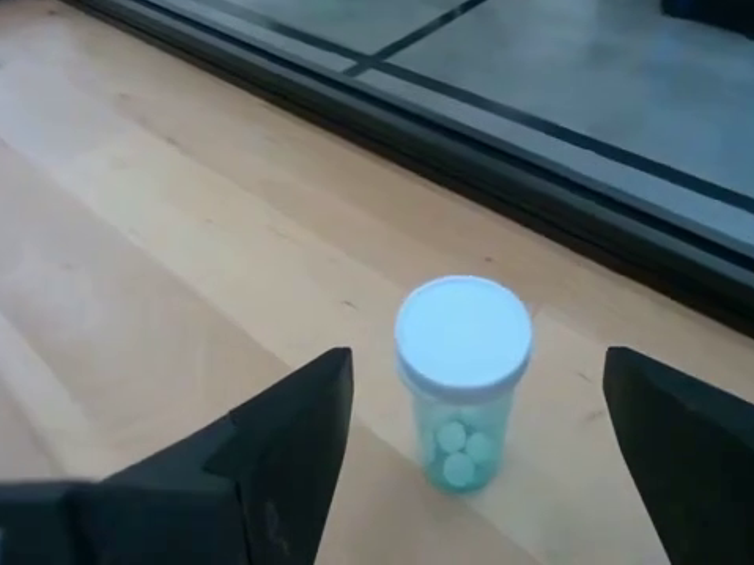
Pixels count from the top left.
- Could you work out how far sideways the hand needs to shift to line up with the small bottle at [463, 381], in centimeters?
- Left 0.7 centimetres
- Depth to the small bottle at [463, 381], please. (in centimeters)
- 9.2 centimetres
